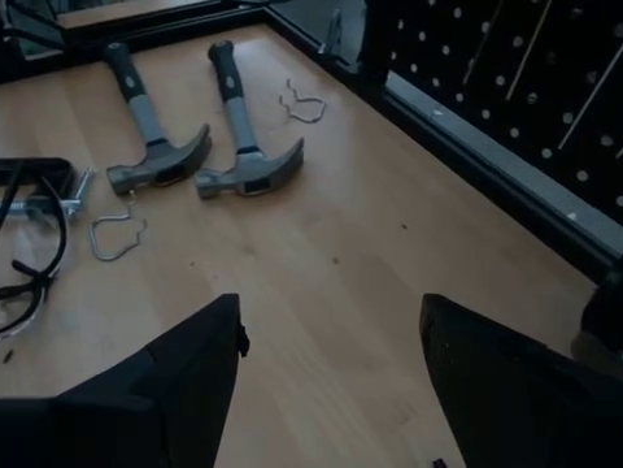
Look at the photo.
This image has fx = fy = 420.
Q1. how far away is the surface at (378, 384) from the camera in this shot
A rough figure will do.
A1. 11 inches

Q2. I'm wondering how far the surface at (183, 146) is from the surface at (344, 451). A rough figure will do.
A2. 13 inches

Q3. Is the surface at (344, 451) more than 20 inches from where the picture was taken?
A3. nope

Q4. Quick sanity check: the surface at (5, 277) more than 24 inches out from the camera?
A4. nope

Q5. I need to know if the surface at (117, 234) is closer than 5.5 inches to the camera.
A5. nope

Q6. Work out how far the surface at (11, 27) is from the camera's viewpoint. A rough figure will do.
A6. 19 inches

